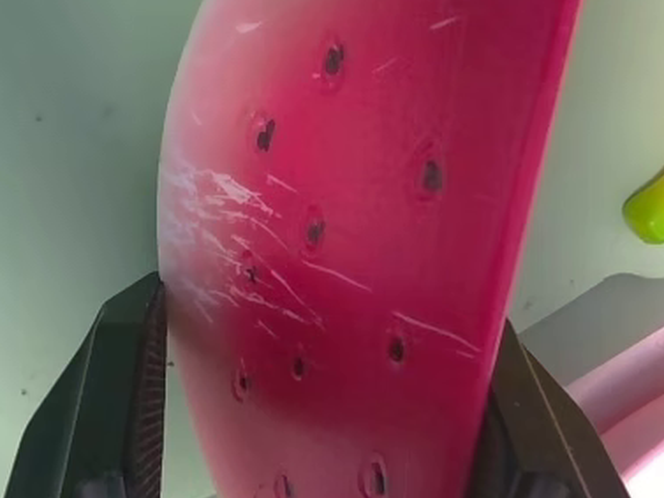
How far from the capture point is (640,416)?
0.602 feet

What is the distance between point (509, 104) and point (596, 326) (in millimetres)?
107

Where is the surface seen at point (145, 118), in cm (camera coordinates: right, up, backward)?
(-3.4, 2.4, -12.4)

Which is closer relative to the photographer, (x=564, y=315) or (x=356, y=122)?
(x=356, y=122)

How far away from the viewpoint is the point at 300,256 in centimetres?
9.8

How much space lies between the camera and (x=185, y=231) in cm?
11.0

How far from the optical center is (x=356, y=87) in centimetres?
8.8

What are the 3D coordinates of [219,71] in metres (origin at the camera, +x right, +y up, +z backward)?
(-0.017, 0.026, -0.101)

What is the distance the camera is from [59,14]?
0.112 m

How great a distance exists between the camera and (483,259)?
84 millimetres

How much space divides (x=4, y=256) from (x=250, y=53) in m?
0.062

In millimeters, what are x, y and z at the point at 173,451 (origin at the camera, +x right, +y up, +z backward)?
(-34, -44, -146)

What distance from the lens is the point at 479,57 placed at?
0.079m

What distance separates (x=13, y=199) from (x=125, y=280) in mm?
26

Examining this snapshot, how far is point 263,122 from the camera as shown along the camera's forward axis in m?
0.097

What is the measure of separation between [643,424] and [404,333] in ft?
0.382

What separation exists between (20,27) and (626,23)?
0.121 metres

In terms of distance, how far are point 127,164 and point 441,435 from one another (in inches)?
2.88

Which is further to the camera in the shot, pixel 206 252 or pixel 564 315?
pixel 564 315

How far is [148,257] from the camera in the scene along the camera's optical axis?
0.436 ft
